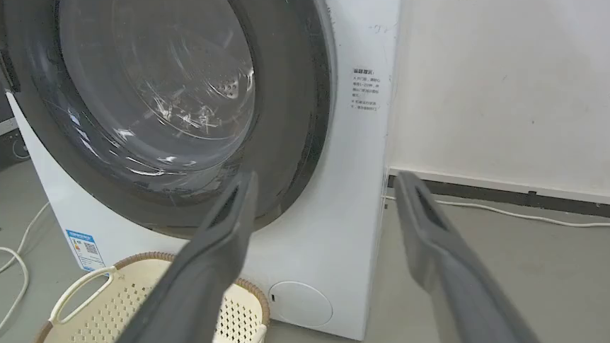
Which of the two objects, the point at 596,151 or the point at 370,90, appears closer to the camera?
the point at 370,90

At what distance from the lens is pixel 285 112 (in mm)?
388

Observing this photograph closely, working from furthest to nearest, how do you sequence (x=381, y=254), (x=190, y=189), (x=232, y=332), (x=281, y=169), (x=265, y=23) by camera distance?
(x=381, y=254), (x=232, y=332), (x=190, y=189), (x=281, y=169), (x=265, y=23)

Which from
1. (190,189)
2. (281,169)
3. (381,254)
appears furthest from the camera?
(381,254)

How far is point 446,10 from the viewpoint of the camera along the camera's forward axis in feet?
2.616

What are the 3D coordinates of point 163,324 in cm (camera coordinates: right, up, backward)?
(-2.7, -2.9, -6.6)

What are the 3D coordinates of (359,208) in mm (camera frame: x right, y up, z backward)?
(74, -49, -462)

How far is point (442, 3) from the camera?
2.608ft

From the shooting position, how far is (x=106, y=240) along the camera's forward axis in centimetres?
67.5

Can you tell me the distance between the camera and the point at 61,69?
19.62 inches

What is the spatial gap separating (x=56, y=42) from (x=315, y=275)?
0.511m

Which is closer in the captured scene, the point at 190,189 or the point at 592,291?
the point at 190,189

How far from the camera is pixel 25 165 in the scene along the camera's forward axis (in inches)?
49.43

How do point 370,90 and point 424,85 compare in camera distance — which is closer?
point 370,90

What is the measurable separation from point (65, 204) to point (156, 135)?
0.259 m

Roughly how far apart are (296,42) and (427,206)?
11.33 inches

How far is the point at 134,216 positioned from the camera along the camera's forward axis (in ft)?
1.798

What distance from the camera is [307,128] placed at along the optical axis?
0.379m

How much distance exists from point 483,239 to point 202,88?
0.757m

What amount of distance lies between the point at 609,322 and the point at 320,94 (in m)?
0.752

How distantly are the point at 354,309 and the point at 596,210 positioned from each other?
792mm

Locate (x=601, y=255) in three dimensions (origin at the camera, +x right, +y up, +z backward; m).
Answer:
(0.714, -0.204, -0.790)

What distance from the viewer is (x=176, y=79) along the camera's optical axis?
0.502m
